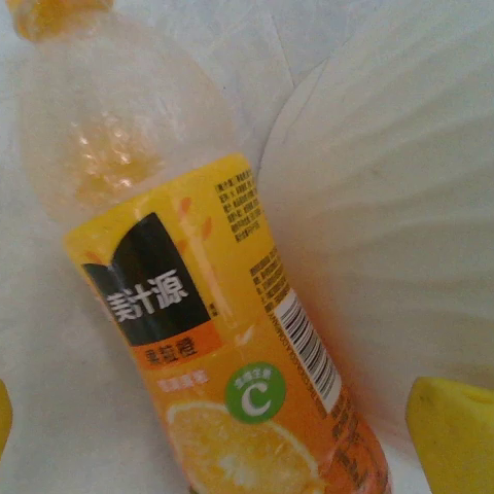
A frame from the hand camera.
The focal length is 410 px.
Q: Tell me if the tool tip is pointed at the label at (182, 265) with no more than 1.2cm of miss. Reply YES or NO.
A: NO
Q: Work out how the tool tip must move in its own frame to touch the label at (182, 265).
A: left: 0.6cm, up: 2.6cm, forward: 1.7cm
